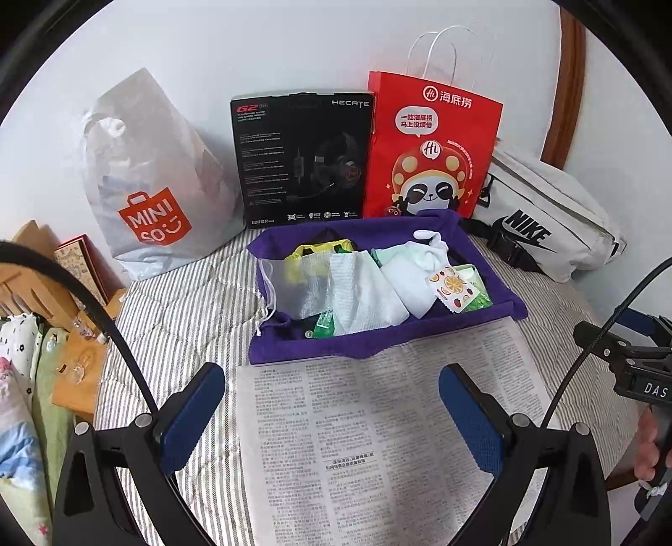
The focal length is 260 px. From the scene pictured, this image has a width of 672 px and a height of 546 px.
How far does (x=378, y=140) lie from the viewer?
13.52 inches

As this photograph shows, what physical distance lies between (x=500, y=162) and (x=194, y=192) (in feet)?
1.681

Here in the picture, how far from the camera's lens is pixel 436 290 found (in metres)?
0.308

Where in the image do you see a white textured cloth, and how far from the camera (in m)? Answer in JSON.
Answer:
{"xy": [366, 294], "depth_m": 0.296}

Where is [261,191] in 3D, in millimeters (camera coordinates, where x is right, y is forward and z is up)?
(-115, 387, 163)

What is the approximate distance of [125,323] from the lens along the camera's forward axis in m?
0.298

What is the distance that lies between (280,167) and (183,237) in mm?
182

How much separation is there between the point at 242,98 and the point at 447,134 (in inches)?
12.56

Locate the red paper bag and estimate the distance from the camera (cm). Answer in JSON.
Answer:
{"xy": [433, 147], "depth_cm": 35.2}

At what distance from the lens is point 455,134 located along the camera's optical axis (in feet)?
1.093

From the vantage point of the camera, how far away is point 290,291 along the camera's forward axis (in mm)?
315

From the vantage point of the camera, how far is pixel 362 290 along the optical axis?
296 millimetres

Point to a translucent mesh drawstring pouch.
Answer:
(289, 290)

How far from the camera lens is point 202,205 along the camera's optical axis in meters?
0.320

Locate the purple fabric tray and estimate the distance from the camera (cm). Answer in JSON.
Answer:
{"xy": [293, 357], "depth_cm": 27.1}

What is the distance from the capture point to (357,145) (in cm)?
35.1

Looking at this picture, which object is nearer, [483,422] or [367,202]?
[483,422]

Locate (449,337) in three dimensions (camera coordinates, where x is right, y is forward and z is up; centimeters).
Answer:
(14.8, 29.8, -5.9)

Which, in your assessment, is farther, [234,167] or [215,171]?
[234,167]

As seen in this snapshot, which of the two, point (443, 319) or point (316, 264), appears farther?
point (316, 264)

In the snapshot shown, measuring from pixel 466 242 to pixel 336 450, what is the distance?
1.198 ft

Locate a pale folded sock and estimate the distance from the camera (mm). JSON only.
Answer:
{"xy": [420, 261], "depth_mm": 360}

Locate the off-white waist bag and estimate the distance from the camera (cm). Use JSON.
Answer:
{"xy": [542, 214], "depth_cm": 34.4}
